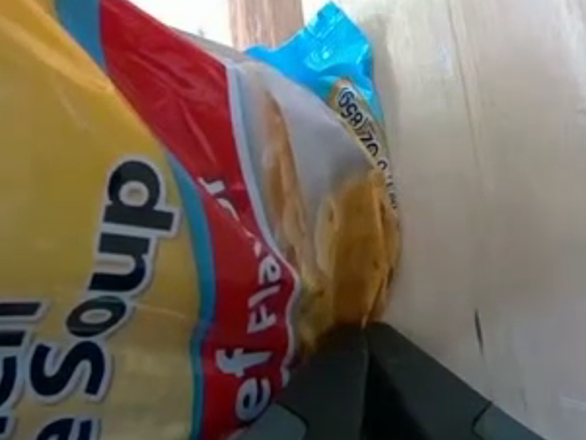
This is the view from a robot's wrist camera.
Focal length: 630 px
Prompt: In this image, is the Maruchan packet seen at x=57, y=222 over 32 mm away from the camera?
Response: yep

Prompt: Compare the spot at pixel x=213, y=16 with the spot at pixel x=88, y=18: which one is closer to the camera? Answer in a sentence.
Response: Out of the spot at pixel x=213, y=16 and the spot at pixel x=88, y=18, closest to the camera is the spot at pixel x=88, y=18.

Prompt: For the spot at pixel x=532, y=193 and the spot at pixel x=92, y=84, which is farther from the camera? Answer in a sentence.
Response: Comparing how far the spot at pixel x=532, y=193 and the spot at pixel x=92, y=84 are from the camera, the farther is the spot at pixel x=532, y=193.

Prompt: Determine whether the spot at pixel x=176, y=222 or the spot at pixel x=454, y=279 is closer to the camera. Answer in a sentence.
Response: Looking at the spot at pixel x=176, y=222 and the spot at pixel x=454, y=279, the camera sits closer to the spot at pixel x=176, y=222.

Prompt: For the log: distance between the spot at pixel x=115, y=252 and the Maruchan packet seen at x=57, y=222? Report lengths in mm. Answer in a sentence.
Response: The straight-line distance between the spot at pixel x=115, y=252 and the Maruchan packet seen at x=57, y=222 is 7 mm.

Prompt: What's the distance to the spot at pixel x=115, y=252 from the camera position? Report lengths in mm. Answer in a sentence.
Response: The spot at pixel x=115, y=252 appears at a camera distance of 69 mm.

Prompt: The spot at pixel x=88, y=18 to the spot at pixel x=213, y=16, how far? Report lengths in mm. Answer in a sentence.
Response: The Euclidean distance from the spot at pixel x=88, y=18 to the spot at pixel x=213, y=16 measures 69 mm.

